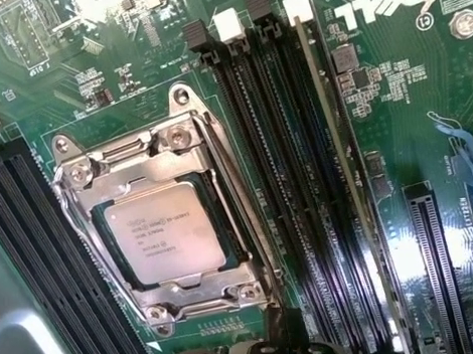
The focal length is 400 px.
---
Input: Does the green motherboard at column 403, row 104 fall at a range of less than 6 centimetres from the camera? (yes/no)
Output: no
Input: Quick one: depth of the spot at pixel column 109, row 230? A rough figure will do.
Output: roughly 17 centimetres
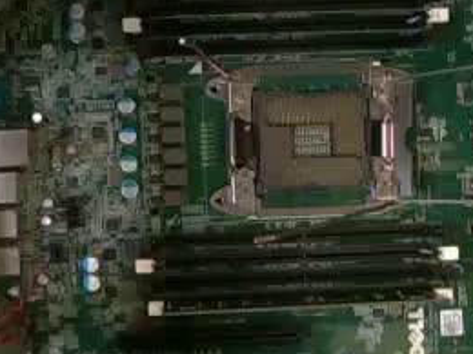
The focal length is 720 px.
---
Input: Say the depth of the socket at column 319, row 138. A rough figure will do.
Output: roughly 37 centimetres
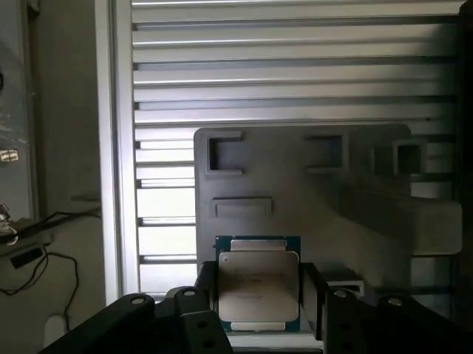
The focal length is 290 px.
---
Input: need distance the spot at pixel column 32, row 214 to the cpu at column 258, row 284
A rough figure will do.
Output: roughly 114 centimetres
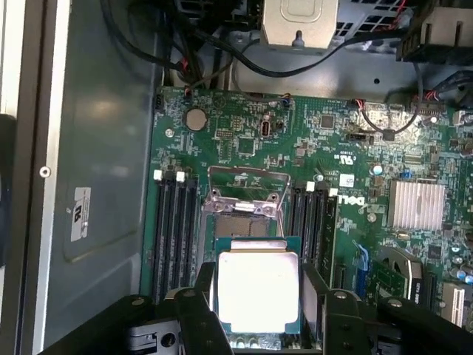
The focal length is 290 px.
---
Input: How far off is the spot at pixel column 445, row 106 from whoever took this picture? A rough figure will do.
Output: roughly 27 centimetres
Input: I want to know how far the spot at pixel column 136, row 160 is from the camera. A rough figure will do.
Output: roughly 25 centimetres
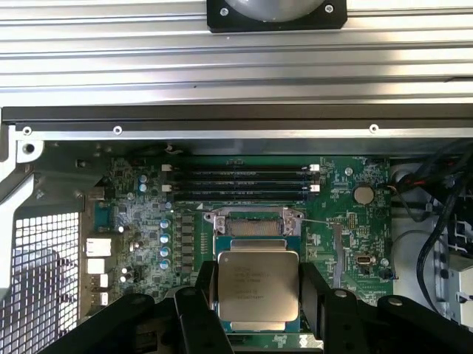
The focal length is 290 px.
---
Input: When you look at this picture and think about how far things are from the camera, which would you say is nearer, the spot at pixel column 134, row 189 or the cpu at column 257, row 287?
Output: the cpu at column 257, row 287
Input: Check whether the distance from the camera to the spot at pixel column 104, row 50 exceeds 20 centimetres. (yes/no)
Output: yes
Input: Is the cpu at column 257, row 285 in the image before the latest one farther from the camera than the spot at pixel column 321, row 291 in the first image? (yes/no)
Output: no
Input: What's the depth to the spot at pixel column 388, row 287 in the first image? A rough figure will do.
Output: roughly 15 centimetres
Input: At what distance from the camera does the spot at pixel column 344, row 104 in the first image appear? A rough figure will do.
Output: roughly 13 centimetres
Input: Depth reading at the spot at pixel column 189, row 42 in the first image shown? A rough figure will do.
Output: roughly 12 centimetres
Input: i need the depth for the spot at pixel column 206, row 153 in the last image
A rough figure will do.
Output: roughly 31 centimetres
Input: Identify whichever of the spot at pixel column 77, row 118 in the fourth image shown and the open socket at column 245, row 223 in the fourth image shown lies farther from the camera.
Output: the open socket at column 245, row 223 in the fourth image shown
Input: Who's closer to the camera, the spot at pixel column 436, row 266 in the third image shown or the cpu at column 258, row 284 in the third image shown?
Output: the cpu at column 258, row 284 in the third image shown
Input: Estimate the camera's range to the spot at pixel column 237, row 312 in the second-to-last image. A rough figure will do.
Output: roughly 13 centimetres
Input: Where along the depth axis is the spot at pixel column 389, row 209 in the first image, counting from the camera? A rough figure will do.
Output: roughly 14 centimetres
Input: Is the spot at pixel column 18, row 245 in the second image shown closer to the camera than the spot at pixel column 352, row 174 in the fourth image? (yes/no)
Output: no
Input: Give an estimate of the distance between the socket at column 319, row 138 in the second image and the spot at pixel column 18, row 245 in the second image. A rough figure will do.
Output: roughly 16 centimetres
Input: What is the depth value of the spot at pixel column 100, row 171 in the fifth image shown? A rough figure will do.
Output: roughly 25 centimetres
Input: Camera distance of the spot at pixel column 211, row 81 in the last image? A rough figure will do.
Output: roughly 33 centimetres
